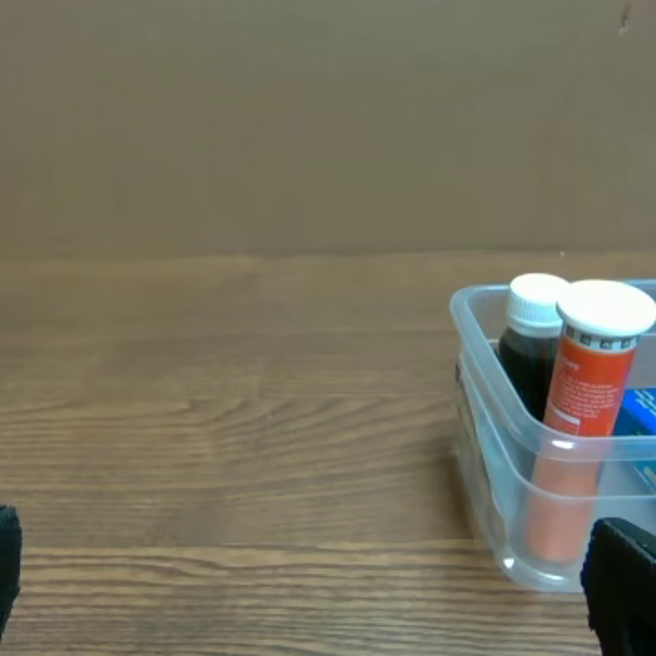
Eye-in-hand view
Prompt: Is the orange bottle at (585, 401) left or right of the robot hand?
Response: Right.

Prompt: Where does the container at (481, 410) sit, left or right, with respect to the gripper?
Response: Right.

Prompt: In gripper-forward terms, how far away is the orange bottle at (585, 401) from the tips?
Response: Roughly 12.4 cm.

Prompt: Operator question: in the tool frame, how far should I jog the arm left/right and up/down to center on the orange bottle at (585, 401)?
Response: 11.2 cm to the right, 5.4 cm down.

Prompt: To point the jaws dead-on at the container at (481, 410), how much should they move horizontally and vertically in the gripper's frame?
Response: 8.3 cm to the right, 8.0 cm down.

